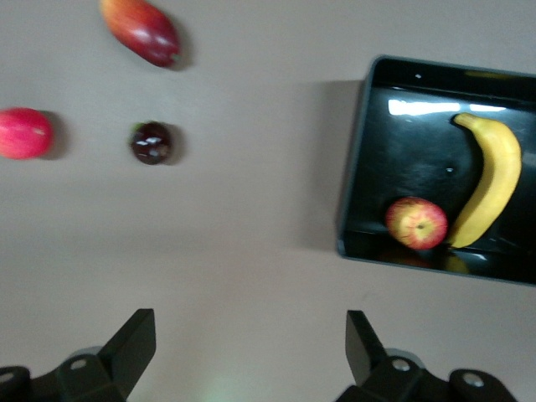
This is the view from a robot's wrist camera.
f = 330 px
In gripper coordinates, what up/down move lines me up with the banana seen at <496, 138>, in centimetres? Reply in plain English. The gripper's vertical error to the banana seen at <496, 138>, expressed in its own frame, is 12.6 centimetres up.
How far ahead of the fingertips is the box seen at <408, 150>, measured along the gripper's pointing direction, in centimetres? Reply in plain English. Along where the gripper points, the separation between its tips and the box seen at <408, 150> is 31.8 centimetres.
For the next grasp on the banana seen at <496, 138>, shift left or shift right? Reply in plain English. From the hand's current position, the banana seen at <496, 138> is to the right.
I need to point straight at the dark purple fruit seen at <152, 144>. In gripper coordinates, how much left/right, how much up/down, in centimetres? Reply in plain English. The in-plane displacement from the gripper axis to the dark purple fruit seen at <152, 144> amounts to 15.3 centimetres to the left and 12.0 centimetres up.
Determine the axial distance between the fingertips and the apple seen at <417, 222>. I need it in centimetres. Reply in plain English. The forward distance from the fingertips along the approach axis to the apple seen at <417, 222> is 26.3 centimetres.
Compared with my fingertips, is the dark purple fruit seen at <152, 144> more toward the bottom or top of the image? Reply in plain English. The dark purple fruit seen at <152, 144> is closer to the top edge than the fingertips.
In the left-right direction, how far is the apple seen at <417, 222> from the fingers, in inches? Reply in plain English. The sideways correction needed to align the end effector with the apple seen at <417, 222> is 8.0 inches to the right.
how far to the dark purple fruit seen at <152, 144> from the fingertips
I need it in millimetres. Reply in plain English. The Euclidean distance from the gripper fingertips to the dark purple fruit seen at <152, 144> is 351 millimetres.
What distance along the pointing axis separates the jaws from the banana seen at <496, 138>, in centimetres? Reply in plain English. The along-axis distance from the fingertips to the banana seen at <496, 138> works out to 27.6 centimetres.
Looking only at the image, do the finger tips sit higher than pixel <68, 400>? Yes.
